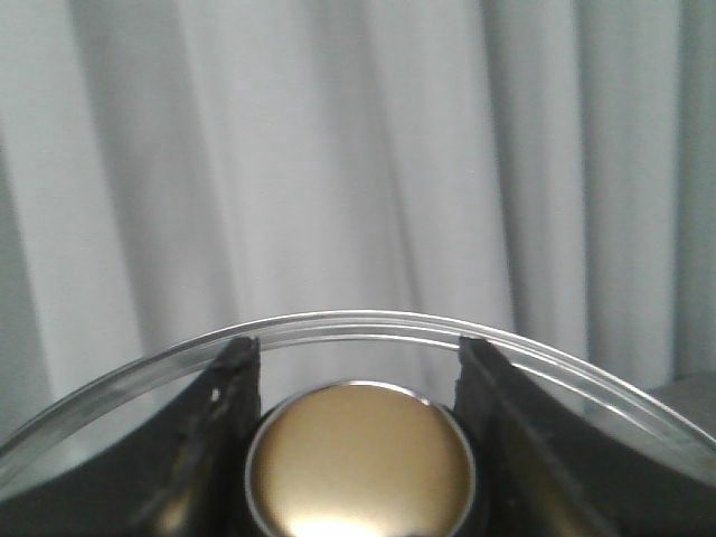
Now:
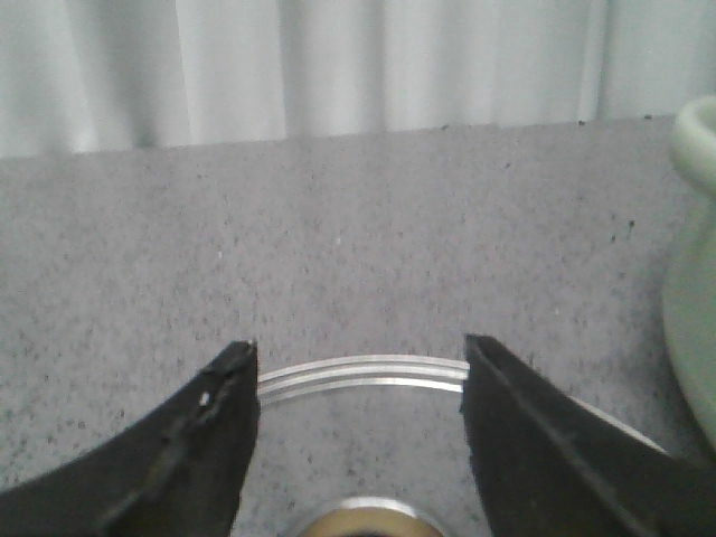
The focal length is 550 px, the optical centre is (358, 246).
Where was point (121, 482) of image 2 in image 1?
on the gripper
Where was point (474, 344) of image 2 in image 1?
on the gripper
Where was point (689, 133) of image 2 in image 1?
out of view
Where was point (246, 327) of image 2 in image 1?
out of view
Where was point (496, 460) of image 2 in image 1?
on the gripper
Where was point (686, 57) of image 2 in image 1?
hidden
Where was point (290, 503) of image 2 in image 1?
out of view
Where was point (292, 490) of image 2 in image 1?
out of view
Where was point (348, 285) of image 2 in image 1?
out of view
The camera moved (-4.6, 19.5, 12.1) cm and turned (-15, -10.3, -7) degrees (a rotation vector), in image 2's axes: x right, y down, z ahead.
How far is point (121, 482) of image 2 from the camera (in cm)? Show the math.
In image 1: it moves with the camera, so can't triangulate
Depth by eye ≈ 6.6 cm
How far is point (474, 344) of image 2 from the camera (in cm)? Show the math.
In image 1: it moves with the camera, so can't triangulate
Depth by eye ≈ 10.7 cm
